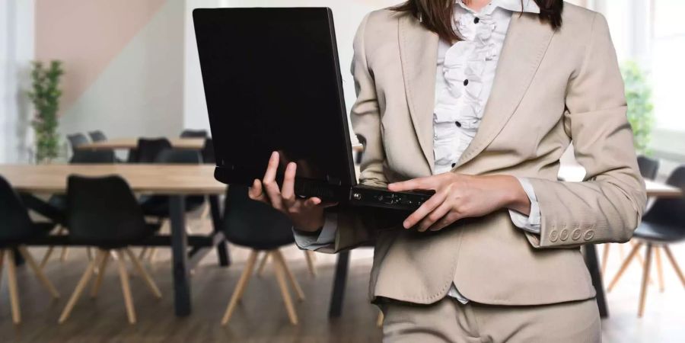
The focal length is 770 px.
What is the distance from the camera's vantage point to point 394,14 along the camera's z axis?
4.26 ft

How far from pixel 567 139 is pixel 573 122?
1.9 inches

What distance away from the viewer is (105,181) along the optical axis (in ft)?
14.2

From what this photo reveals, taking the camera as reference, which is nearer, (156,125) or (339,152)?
(339,152)

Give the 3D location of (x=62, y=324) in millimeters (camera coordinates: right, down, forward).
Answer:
(-1605, 876, 4445)

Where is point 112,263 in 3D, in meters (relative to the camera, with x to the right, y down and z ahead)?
(-1.81, 0.72, 6.10)

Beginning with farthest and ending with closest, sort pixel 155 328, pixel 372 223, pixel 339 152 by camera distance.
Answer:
pixel 155 328
pixel 372 223
pixel 339 152

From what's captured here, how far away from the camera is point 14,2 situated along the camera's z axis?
990cm

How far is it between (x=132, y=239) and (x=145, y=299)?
710 millimetres

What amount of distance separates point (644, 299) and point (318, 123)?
416 cm

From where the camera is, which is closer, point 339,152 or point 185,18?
point 339,152

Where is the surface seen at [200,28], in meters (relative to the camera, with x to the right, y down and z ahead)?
(-0.22, -0.22, 1.19)

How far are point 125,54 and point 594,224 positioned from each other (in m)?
10.7

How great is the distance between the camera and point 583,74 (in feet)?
3.81

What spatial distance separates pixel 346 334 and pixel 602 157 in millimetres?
3276

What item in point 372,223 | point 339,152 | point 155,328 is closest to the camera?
point 339,152

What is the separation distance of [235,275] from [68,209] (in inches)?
61.7

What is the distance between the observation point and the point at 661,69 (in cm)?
832

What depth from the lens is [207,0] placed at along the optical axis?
9992 millimetres

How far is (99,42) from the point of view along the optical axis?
11.1 m

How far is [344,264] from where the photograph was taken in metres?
4.66

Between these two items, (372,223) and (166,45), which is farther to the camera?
(166,45)

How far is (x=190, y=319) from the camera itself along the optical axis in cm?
455
